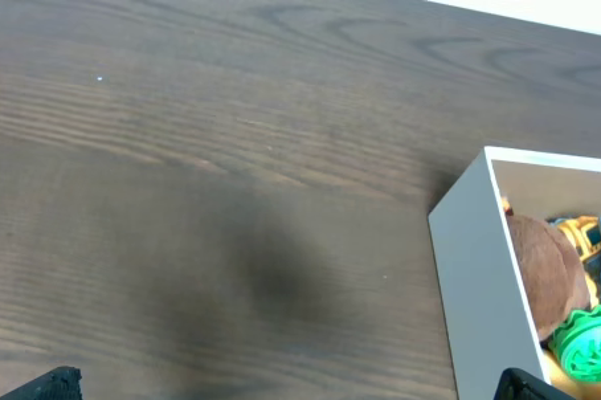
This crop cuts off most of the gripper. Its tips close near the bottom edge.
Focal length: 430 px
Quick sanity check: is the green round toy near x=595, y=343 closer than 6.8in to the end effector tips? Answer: no
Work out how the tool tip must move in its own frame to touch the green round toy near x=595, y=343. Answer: right: 8.0in, down: 4.4in, forward: 5.9in
